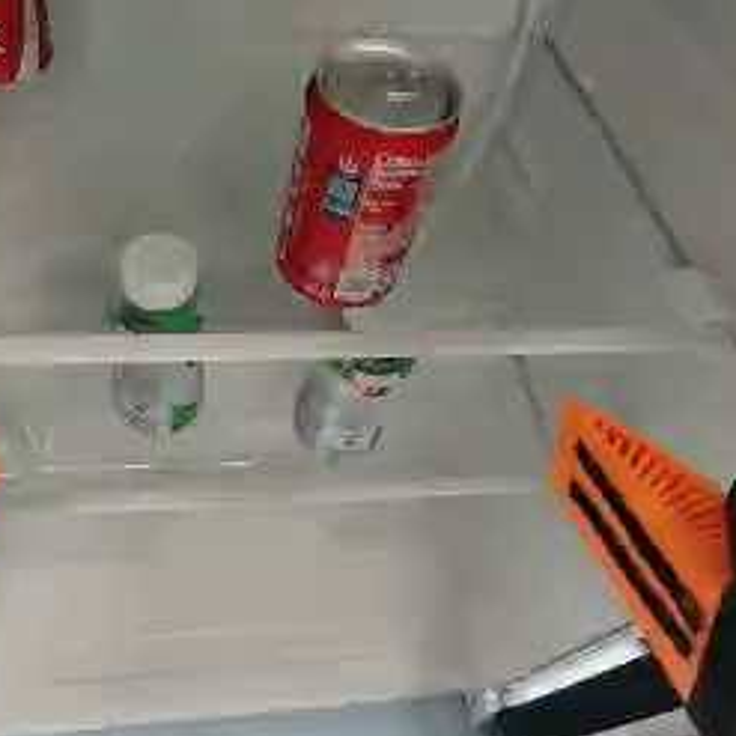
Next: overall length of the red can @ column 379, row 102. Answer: 11.0 centimeters.
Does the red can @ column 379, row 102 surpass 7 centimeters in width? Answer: No.
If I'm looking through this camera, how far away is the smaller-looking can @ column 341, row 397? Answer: 40.2 centimeters.
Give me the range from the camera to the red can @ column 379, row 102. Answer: 25.1 centimeters.
